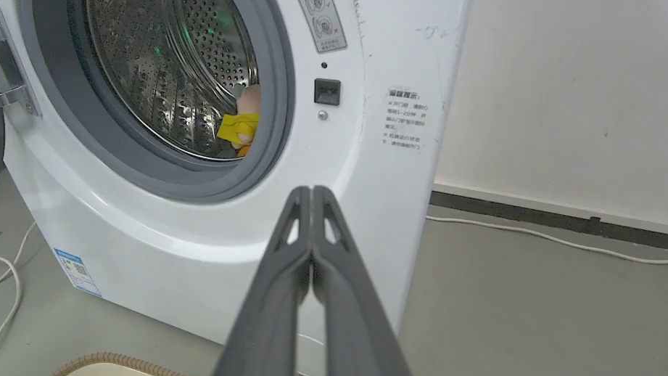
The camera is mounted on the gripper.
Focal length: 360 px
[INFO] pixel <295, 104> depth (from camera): 33.8 cm
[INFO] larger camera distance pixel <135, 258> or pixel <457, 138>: pixel <457, 138>
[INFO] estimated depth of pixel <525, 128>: 67.6 cm
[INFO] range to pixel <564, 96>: 63.6 cm
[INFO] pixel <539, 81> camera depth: 63.4 cm
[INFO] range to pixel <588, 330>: 63.1 cm
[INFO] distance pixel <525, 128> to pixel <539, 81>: 8.3 cm
